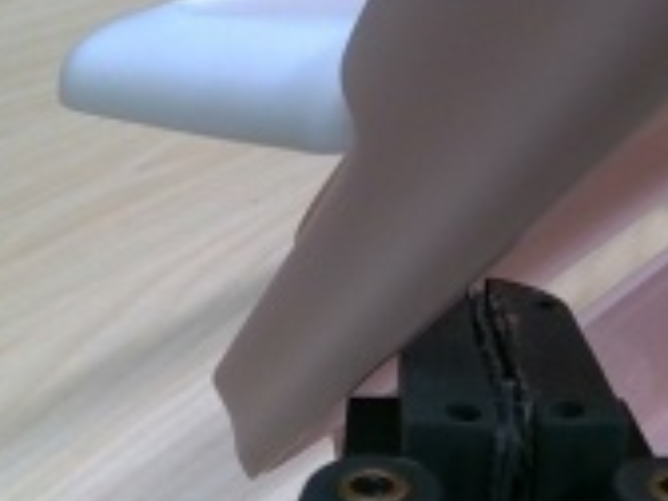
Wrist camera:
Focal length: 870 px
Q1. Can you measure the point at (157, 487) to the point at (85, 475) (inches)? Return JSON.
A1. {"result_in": 0.9}

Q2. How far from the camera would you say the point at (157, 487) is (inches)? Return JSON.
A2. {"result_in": 11.3}

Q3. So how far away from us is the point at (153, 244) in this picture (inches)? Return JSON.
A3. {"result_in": 14.4}

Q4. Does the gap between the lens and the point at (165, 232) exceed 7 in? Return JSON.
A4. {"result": true}

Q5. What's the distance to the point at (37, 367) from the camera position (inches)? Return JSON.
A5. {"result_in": 12.4}

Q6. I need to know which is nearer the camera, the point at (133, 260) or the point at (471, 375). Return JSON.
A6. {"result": "point at (471, 375)"}

